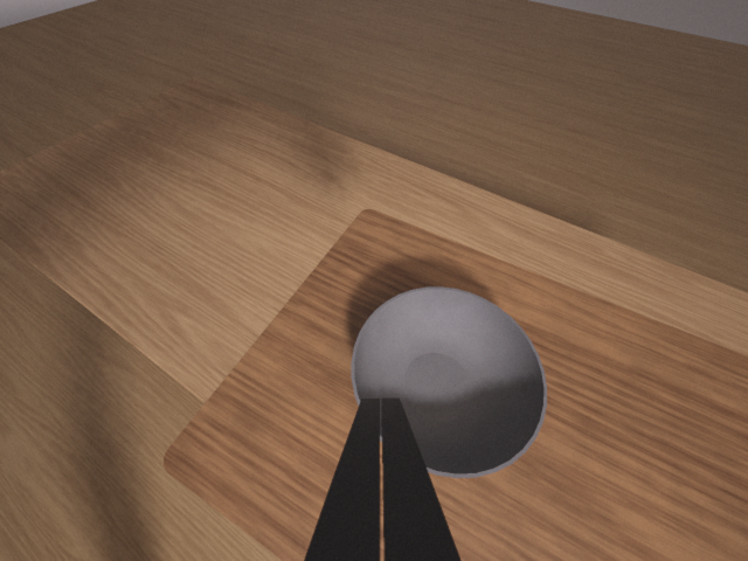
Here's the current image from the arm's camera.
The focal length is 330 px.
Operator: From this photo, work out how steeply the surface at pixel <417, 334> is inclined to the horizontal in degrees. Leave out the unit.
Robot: 35
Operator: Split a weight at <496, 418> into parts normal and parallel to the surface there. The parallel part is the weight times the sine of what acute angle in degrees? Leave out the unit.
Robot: 41
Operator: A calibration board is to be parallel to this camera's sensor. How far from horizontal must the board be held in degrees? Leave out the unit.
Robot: 35
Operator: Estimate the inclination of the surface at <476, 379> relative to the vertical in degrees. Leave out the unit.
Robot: 80
